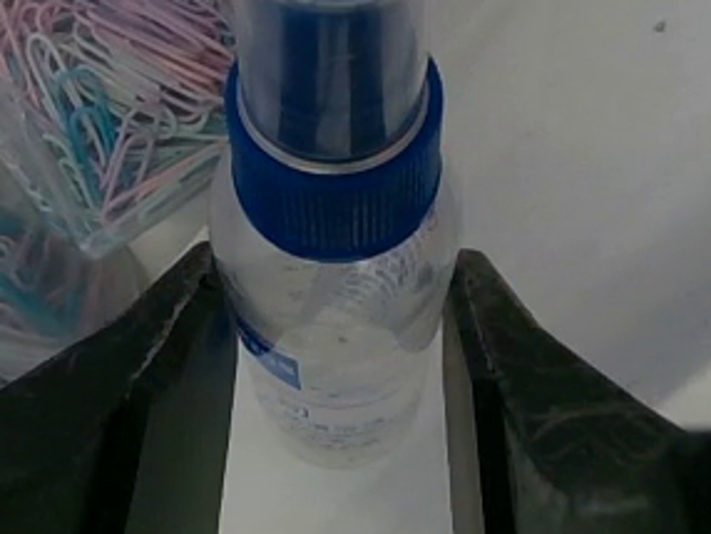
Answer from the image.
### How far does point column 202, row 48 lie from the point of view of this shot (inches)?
~6.9 inches

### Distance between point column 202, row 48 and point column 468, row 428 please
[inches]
~3.8 inches

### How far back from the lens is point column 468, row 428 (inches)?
~4.2 inches

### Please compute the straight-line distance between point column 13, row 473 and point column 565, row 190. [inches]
~5.6 inches

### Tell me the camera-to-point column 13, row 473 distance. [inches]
~2.7 inches

